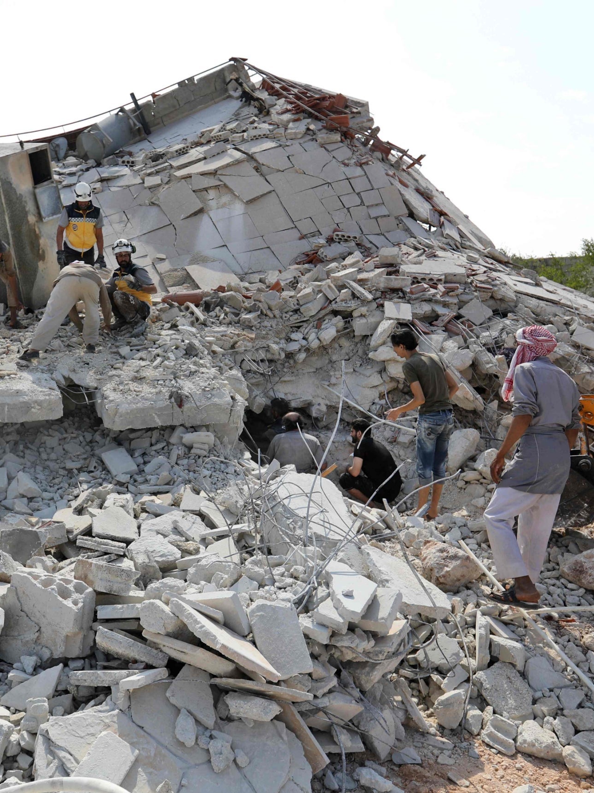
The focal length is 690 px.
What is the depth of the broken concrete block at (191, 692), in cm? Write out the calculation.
Edge pixels: (167, 689), (214, 723)
Actual size ≈ 25.8 cm
Size in pixels = √((214 − 167)² + (723 − 689)²) = 58 px
Depth = focal length × actual size / size in pixels = 690 × 25.8 / 58 = 306.9 cm
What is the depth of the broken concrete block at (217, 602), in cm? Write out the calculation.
Edge pixels: (185, 594), (246, 635)
Actual size ≈ 33.9 cm
Size in pixels = √((246 − 185)² + (635 − 594)²) = 73 px
Depth = focal length × actual size / size in pixels = 690 × 33.9 / 73 = 320.4 cm
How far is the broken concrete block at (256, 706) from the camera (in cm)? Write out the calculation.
Edge pixels: (224, 700), (281, 709)
Actual size ≈ 25.4 cm
Size in pixels = √((281 − 224)² + (709 − 700)²) = 58 px
Depth = focal length × actual size / size in pixels = 690 × 25.4 / 58 = 302.2 cm
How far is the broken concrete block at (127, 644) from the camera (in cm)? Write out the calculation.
Edge pixels: (96, 634), (164, 666)
Actual size ≈ 35.0 cm
Size in pixels = √((164 − 96)² + (666 − 634)²) = 75 px
Depth = focal length × actual size / size in pixels = 690 × 35.0 / 75 = 322.0 cm
